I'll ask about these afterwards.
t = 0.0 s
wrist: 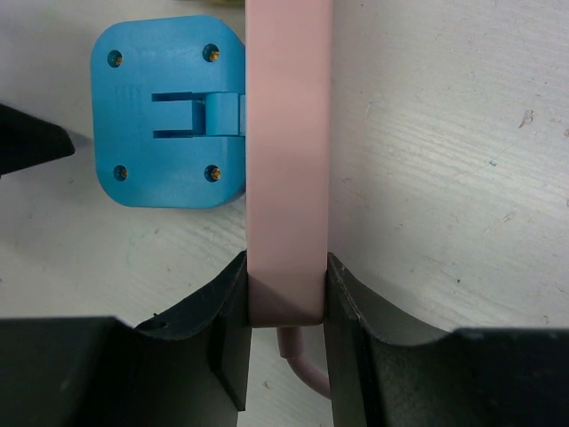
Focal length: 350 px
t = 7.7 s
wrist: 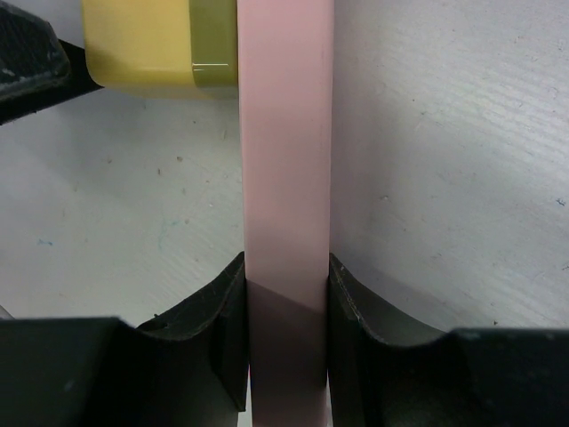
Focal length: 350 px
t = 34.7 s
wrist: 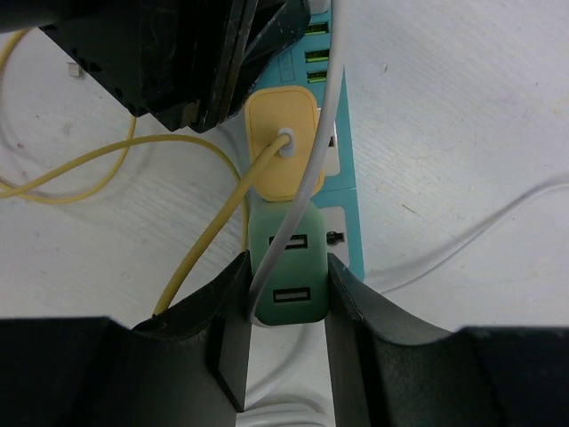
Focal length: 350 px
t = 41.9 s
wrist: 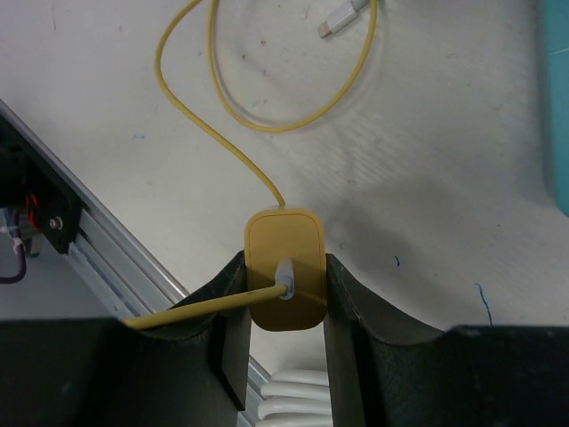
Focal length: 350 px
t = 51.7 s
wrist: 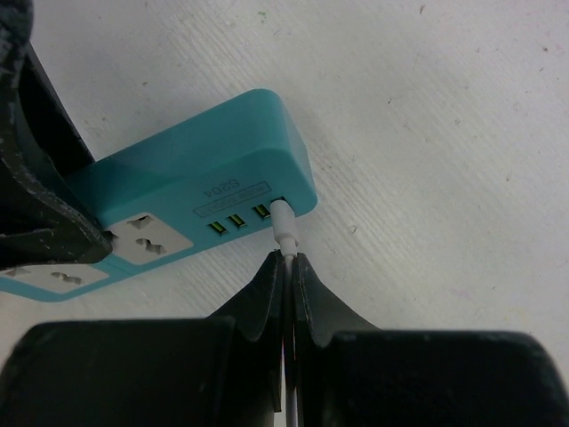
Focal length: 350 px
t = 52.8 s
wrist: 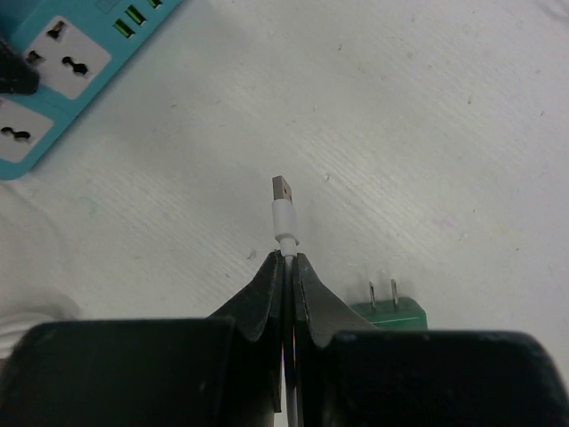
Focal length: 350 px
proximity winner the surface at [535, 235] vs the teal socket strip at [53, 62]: teal socket strip at [53, 62]
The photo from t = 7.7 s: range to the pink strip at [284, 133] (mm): 102
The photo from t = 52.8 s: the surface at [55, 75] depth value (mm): 175
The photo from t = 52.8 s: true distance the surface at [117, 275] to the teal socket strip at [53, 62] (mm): 123
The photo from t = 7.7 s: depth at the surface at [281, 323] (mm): 115
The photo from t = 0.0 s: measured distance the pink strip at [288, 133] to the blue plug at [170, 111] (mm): 43
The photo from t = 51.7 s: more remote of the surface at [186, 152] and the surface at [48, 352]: surface at [186, 152]
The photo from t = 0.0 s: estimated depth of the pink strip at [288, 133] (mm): 113
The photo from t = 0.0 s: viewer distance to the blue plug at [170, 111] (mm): 121
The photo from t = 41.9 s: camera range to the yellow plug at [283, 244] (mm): 128
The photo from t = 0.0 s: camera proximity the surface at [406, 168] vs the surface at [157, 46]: surface at [157, 46]
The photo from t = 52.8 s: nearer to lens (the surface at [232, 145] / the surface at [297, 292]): surface at [297, 292]
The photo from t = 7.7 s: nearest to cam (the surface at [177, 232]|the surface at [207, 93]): surface at [207, 93]
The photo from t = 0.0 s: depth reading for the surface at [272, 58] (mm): 110
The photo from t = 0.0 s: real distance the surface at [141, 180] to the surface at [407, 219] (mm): 106
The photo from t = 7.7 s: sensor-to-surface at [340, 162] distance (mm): 142
